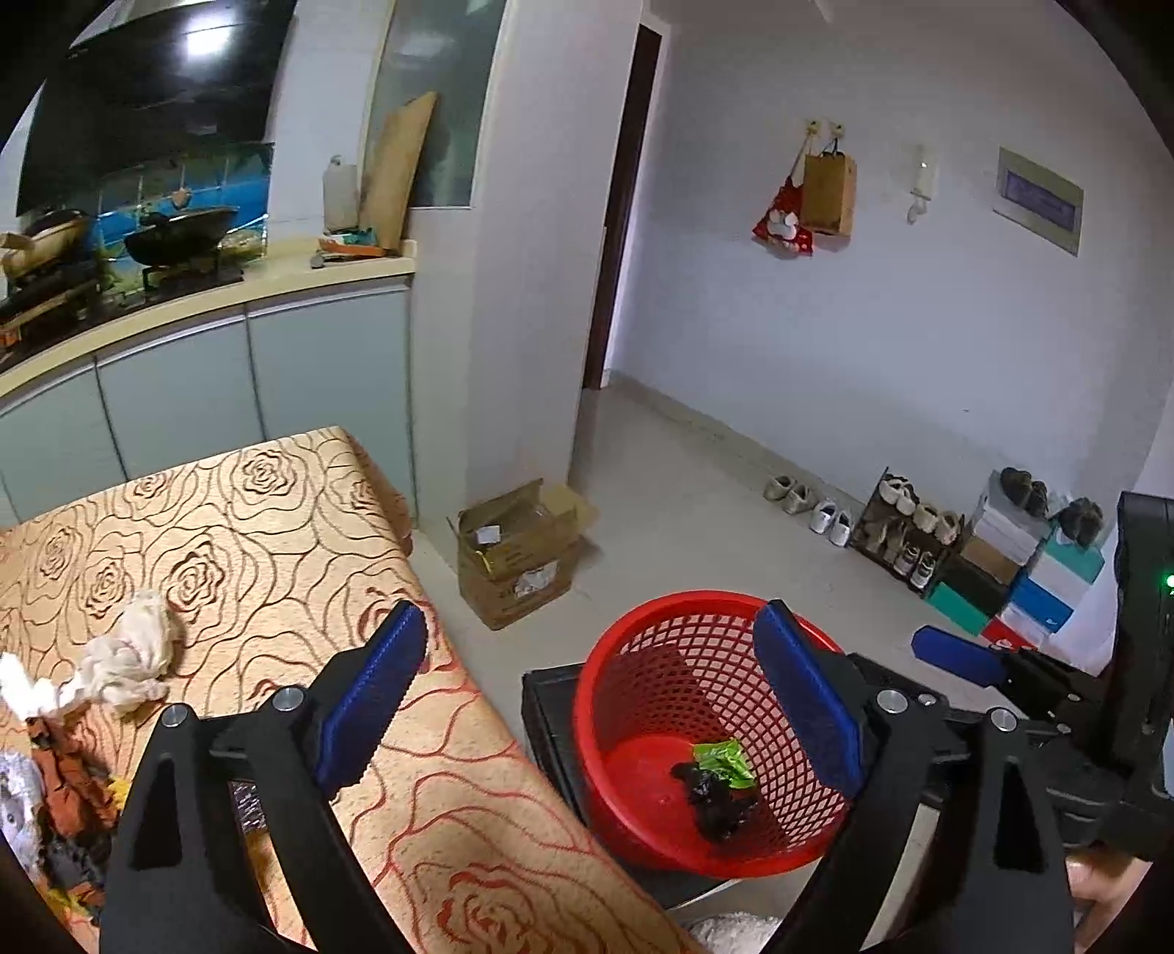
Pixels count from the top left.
From the viewpoint of the camera, is the shoe rack at <910, 536> to the right or left of the green wrapper?
Right
Using the cardboard box at <514, 550> as the baseline, is the green wrapper farther from the camera or closer to it?
Closer
In image coordinates, is the black stand at <551, 705> located right or left of the shoe rack at <910, 536>?
Left
If the robot picked up the shoe rack at <910, 536>, would it need to carry it left or right to reach the cardboard box at <514, 550>?
Left
Is the cardboard box at <514, 550> wider than what fits between fingers that open to 80 centimetres? Yes or no?
No
Depth from the camera, the shoe rack at <910, 536> as reference: is the black stand at <551, 705> farther or closer?
Closer
The black stand at <551, 705> remains still. In the picture, must the shoe rack at <910, 536> travel down or up to get to it?
Down
